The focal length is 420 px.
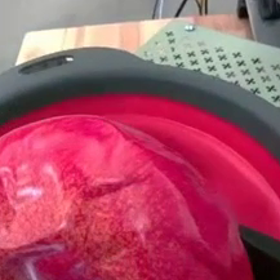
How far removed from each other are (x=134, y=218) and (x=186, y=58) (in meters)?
0.30

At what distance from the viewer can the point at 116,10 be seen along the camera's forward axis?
230.4 cm

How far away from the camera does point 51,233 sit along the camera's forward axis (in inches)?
3.05

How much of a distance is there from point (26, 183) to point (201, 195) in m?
0.04

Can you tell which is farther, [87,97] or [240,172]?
[87,97]

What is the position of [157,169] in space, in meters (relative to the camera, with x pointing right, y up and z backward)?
(0.003, -0.006, -0.088)

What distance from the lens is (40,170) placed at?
0.09 meters

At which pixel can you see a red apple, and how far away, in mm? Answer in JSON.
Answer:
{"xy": [88, 253], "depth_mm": 77}

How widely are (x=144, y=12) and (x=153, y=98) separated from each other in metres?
2.14

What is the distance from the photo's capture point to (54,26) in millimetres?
2264

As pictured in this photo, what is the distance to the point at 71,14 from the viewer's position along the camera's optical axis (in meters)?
2.33

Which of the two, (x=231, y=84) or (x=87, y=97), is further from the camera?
(x=87, y=97)

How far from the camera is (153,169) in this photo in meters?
0.09

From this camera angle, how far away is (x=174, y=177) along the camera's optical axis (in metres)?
0.09

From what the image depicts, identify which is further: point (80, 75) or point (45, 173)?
point (80, 75)

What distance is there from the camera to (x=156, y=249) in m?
0.08

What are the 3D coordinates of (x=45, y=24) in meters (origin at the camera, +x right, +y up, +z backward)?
(-0.519, 0.631, -2.279)
